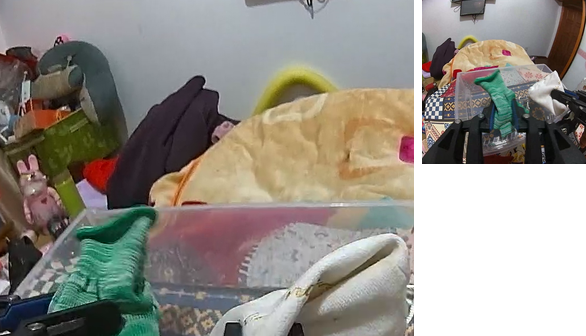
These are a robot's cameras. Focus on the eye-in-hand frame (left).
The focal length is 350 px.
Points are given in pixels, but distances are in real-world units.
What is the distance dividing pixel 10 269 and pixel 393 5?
4.994 ft

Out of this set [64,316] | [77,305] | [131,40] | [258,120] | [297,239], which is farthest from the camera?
[131,40]

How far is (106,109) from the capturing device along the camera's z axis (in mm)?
1701

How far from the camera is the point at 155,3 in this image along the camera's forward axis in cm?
151.7

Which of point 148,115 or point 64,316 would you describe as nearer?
point 64,316

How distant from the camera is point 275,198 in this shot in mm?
629

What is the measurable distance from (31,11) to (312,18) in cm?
153.7

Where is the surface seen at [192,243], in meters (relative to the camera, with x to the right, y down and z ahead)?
(-0.010, 0.053, 0.245)

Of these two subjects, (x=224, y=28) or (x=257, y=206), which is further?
(x=224, y=28)

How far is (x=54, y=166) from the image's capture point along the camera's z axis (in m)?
1.534

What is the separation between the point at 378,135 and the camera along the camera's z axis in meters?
0.624

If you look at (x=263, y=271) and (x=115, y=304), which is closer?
(x=115, y=304)

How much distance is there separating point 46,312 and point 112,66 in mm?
1744

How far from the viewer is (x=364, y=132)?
0.641 m

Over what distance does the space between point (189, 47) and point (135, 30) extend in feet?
0.966

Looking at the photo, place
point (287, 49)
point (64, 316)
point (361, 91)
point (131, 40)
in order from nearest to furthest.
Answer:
point (64, 316)
point (361, 91)
point (287, 49)
point (131, 40)

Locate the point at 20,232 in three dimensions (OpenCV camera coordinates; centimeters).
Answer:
(-69.2, 19.3, 115.1)

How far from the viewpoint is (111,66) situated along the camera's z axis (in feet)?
5.748

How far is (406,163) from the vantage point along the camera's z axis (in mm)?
539

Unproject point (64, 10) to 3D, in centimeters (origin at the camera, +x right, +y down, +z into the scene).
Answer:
(-78.9, -89.3, 168.2)

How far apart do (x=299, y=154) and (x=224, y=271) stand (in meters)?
0.485

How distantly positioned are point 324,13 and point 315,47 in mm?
150

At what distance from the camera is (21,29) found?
1.821 m
